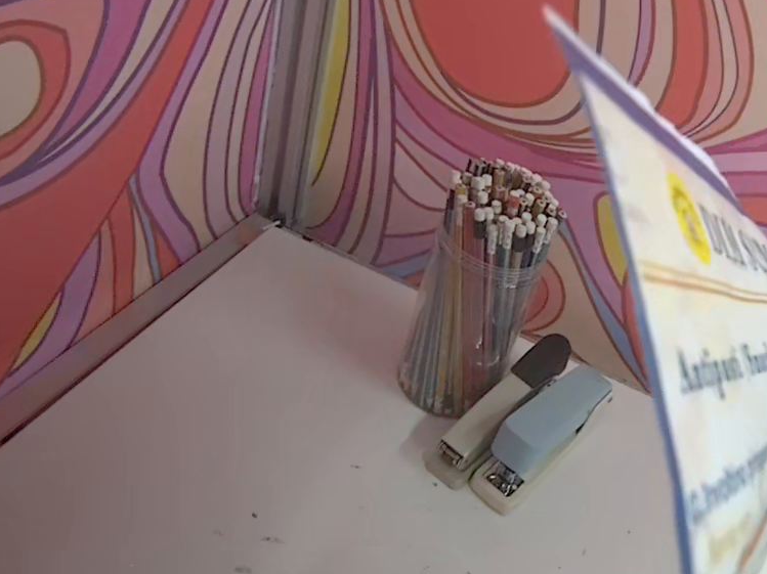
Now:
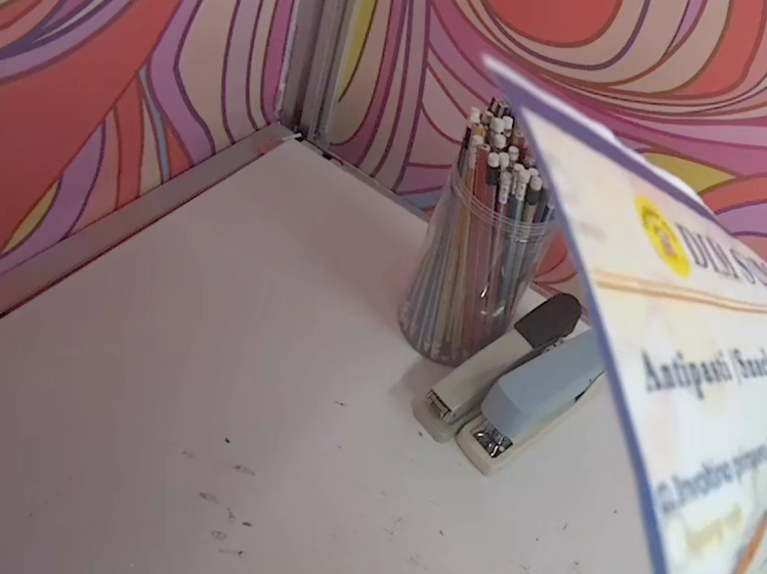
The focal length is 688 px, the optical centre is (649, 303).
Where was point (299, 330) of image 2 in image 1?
[306, 404]
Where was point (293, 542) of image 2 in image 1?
out of view
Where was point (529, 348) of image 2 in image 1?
[528, 388]
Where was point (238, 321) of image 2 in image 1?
[247, 403]
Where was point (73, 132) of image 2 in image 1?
[73, 244]
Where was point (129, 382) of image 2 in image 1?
[152, 473]
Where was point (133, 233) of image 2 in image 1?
[135, 334]
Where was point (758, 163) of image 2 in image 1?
hidden
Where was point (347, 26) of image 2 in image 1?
[316, 114]
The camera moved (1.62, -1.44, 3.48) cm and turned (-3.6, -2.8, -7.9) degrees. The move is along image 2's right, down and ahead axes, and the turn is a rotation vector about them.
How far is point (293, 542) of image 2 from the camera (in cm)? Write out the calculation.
In image 1: out of view, so can't triangulate
Estimated depth ~ 40.9 cm
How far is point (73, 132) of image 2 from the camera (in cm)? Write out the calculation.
In image 1: (73, 244)
Lens distortion: small, but non-square pixels can throw off triangulation
Estimated depth ~ 44.2 cm
